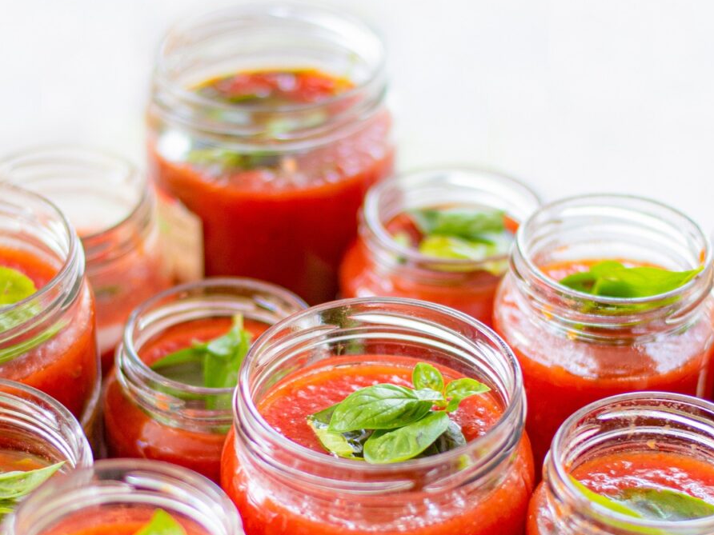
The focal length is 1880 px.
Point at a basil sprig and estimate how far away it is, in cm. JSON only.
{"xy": [395, 418], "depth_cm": 51.5}
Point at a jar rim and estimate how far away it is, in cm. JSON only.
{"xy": [363, 467], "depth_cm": 49.2}
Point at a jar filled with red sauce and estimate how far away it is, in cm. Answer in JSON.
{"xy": [268, 141], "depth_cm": 67.2}
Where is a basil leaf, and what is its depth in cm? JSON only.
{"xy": [652, 503], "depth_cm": 51.8}
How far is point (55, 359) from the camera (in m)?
0.57
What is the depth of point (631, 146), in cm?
90.9
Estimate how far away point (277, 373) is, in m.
0.55
